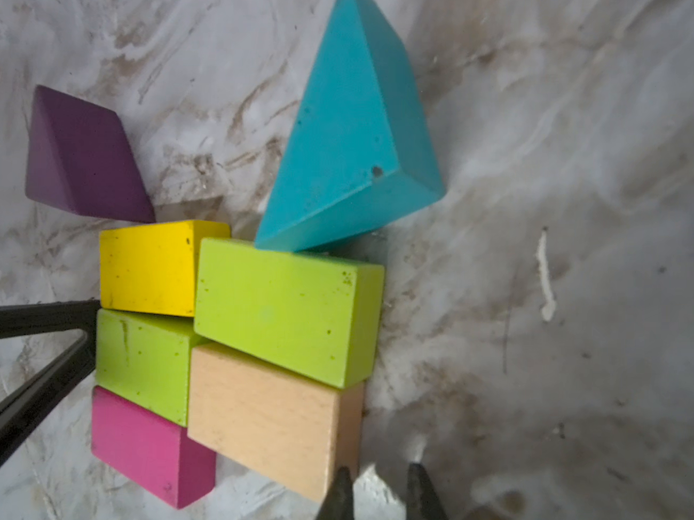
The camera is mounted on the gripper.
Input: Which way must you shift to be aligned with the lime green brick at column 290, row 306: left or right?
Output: left
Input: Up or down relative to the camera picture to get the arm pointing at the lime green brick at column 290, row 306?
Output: up
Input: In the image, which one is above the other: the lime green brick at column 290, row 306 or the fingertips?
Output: the lime green brick at column 290, row 306
